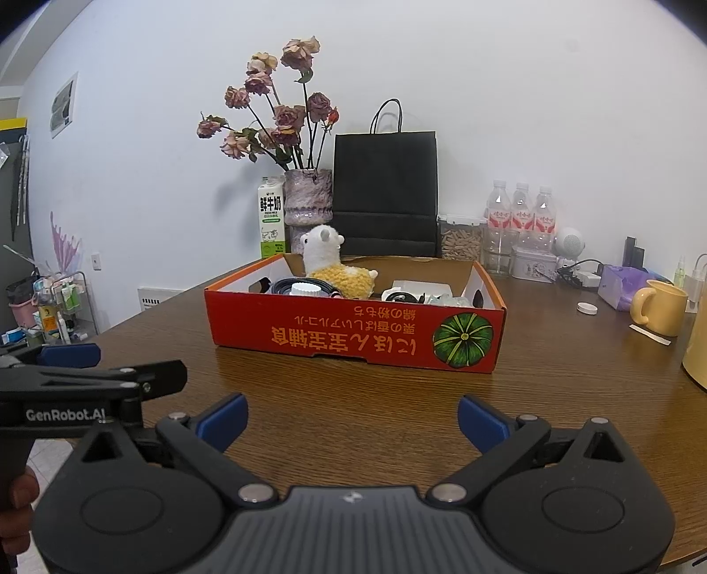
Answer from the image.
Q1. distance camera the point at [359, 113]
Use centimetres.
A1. 77.5

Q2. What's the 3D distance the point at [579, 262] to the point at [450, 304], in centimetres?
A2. 59.1

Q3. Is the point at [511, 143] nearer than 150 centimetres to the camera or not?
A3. Yes.

